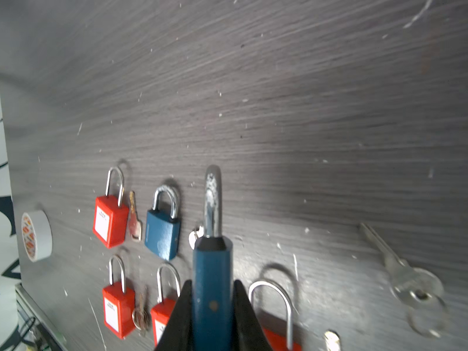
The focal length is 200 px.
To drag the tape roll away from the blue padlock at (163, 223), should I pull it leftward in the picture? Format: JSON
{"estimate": "yes"}
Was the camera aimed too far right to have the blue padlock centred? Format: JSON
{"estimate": "yes"}
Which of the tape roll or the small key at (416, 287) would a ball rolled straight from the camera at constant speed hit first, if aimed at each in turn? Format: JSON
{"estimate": "the small key"}
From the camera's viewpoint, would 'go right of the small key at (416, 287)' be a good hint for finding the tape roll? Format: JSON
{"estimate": "no"}
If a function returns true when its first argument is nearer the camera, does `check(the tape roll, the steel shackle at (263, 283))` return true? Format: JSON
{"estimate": "no"}
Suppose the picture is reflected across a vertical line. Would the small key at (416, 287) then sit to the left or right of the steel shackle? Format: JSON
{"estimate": "left"}
